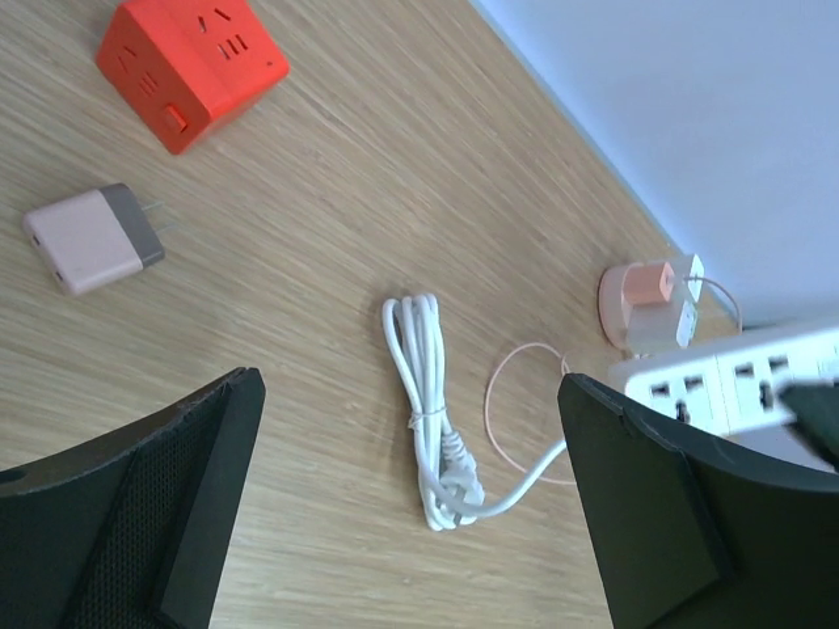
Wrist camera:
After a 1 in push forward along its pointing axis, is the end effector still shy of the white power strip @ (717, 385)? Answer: yes
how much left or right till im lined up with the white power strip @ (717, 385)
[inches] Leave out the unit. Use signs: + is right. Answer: 7.3
